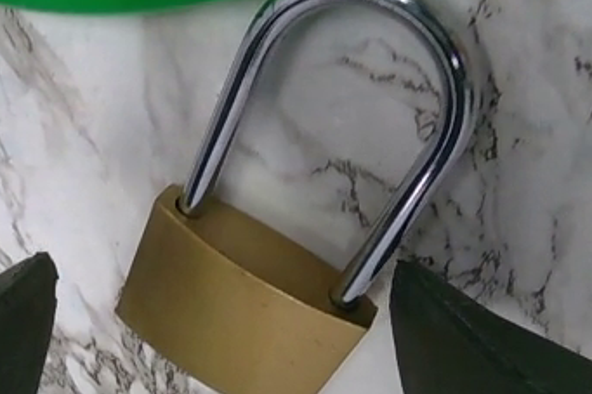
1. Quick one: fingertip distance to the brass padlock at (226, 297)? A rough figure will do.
Approx. 0.01 metres.
